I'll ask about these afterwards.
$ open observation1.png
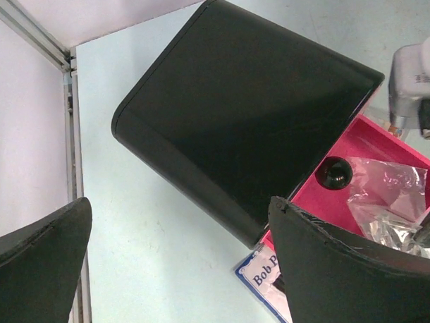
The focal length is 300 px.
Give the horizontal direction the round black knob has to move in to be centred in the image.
left
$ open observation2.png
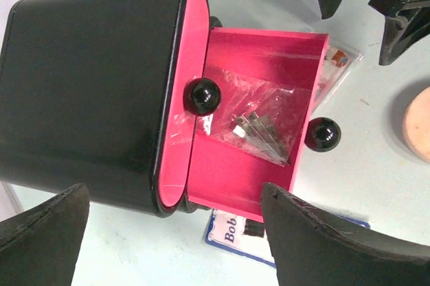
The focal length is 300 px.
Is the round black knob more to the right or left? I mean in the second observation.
right
